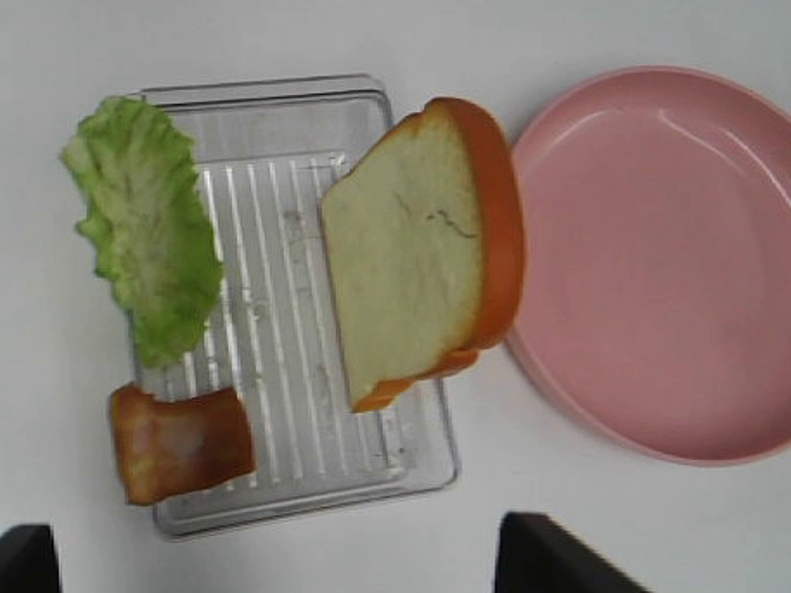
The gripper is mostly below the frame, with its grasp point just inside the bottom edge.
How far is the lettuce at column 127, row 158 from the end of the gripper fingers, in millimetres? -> The lettuce sits 284 mm from the gripper's fingertips.
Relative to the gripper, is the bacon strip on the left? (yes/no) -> yes
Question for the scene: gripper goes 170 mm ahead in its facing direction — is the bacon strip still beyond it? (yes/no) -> yes
